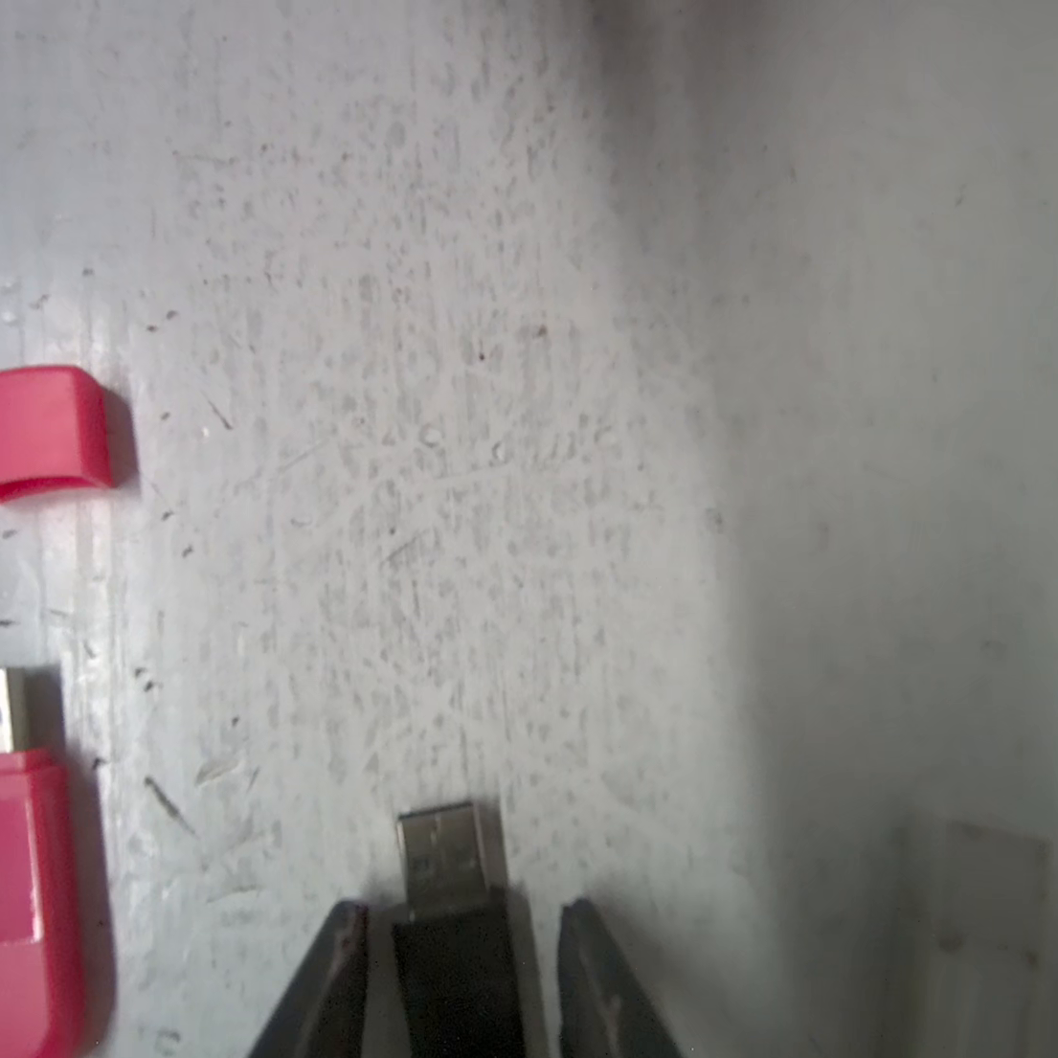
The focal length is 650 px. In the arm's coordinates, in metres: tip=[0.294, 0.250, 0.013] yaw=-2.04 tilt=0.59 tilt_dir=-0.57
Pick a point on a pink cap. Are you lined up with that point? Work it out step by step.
Pink cap: pixel (33, 413)
Spot straight below the gripper: (469, 937)
Error right in the picture ≈ -0.065 m
Error up in the picture ≈ 0.071 m
Picture right, in the arm's axes = (cos(yaw), sin(yaw)) = (cos(-2.04), sin(-2.04)) = (-0.452, -0.892)
Picture up, in the arm's axes = (-sin(yaw), cos(yaw)) = (0.892, -0.452)
Move = error right × picture right + error up × picture up = -0.065 × (-0.452, -0.892) + 0.071 × (0.892, -0.452) = (0.093, 0.026) m
Target = tip + move = (0.294, 0.250) + (0.093, 0.026) = (0.387, 0.276) m
Length of the move = √(0.093² + 0.026²) = 0.097 m
Lined up (within 0.02 m)? 0.097 ≥ 0.02, so no
